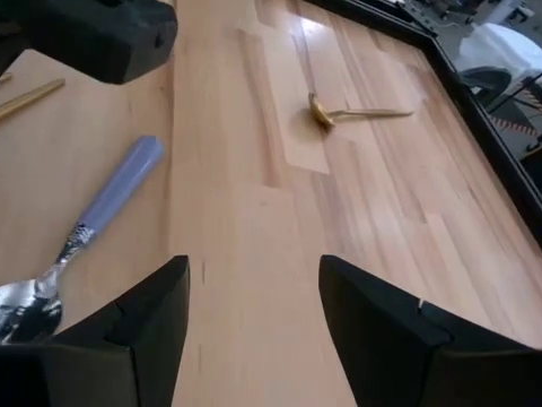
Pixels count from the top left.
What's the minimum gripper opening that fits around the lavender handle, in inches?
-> 0.6in
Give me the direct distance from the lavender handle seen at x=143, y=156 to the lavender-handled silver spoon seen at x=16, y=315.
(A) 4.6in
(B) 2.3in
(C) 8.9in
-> (A)
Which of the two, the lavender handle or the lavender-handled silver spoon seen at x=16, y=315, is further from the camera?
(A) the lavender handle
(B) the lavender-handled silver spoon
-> (A)
